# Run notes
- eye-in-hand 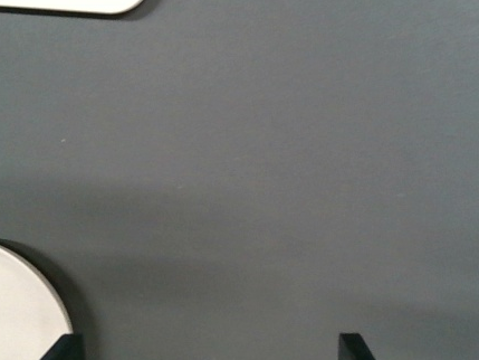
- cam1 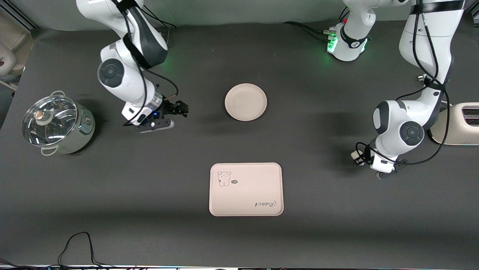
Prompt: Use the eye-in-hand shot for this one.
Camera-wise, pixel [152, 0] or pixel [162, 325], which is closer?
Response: pixel [152, 0]

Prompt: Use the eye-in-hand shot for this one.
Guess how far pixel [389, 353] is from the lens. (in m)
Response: 0.365 meters

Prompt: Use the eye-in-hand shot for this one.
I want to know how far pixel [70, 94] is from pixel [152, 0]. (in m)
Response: 0.103 meters

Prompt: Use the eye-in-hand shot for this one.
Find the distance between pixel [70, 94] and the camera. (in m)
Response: 0.360 meters

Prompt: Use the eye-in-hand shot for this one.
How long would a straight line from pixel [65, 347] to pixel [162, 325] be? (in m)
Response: 0.266 meters

